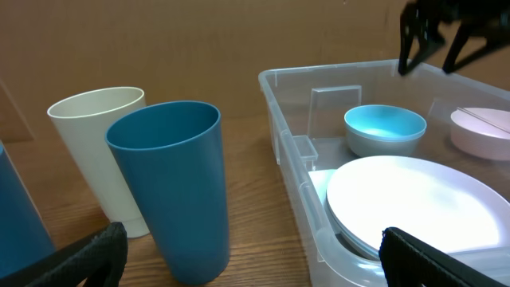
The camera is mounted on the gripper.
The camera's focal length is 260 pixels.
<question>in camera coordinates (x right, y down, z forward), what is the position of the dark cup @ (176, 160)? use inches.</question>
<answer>(-2.1, 0.4, 6.9)</answer>
